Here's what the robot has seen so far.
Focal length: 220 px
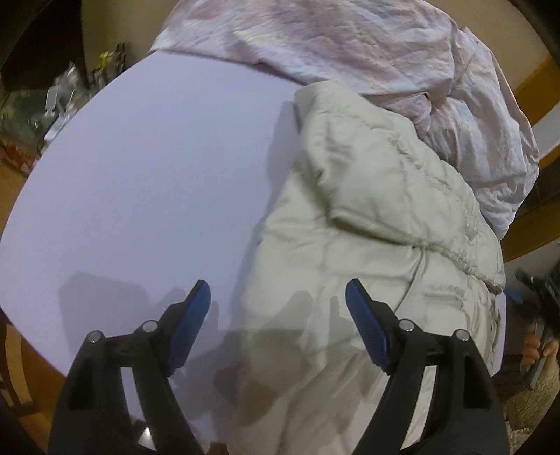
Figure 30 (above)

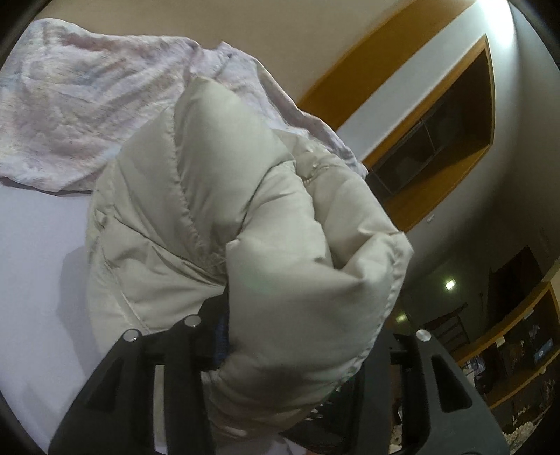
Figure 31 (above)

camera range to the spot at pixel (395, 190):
59.4 inches.
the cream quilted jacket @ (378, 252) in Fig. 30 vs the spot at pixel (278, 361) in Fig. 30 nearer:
The spot at pixel (278, 361) in Fig. 30.
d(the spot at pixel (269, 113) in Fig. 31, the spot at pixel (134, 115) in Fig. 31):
11.0 inches.
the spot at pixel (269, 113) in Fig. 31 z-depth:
16.5 inches.
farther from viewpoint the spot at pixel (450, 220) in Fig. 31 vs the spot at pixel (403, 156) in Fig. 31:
The spot at pixel (450, 220) in Fig. 31.
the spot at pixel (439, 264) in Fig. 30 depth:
7.6 inches.
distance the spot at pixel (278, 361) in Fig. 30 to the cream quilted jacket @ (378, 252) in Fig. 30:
4.9 inches.
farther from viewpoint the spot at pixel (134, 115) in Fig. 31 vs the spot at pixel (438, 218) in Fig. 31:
The spot at pixel (438, 218) in Fig. 31.
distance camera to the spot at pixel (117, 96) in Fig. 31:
9.2 inches.
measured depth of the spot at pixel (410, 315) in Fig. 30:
6.0 inches.
